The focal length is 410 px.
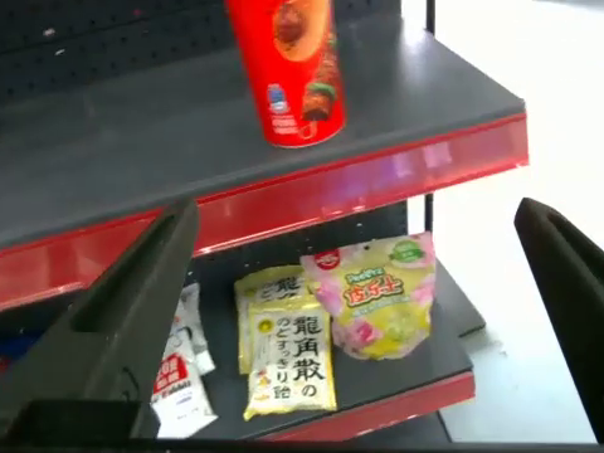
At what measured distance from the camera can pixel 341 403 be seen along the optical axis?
560 mm

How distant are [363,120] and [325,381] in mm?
409

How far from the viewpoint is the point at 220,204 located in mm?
284

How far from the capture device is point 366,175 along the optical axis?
28.8 centimetres

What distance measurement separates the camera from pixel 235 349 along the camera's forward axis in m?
0.631

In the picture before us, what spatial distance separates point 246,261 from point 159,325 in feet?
1.972

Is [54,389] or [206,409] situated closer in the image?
[54,389]

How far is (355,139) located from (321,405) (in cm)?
41.0

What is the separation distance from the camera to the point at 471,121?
289 mm

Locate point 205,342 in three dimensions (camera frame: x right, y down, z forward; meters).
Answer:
(-0.141, 0.173, 0.621)

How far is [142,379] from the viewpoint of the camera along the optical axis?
91 millimetres

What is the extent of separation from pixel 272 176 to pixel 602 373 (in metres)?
0.222

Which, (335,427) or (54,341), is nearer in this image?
(54,341)

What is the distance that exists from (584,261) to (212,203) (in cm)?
22.8

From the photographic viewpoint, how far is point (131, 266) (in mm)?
97

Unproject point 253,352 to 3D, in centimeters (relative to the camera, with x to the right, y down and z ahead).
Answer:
(-6.9, 18.6, 61.0)

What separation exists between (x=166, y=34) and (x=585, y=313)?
0.511 meters

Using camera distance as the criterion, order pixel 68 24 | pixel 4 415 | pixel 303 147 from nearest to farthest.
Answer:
1. pixel 4 415
2. pixel 303 147
3. pixel 68 24

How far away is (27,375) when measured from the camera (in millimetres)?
71

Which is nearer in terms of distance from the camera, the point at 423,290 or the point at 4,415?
the point at 4,415

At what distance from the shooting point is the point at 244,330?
2.080ft

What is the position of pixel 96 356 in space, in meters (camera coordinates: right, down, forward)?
(-0.036, 0.023, 0.075)

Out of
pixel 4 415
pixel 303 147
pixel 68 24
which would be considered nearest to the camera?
pixel 4 415
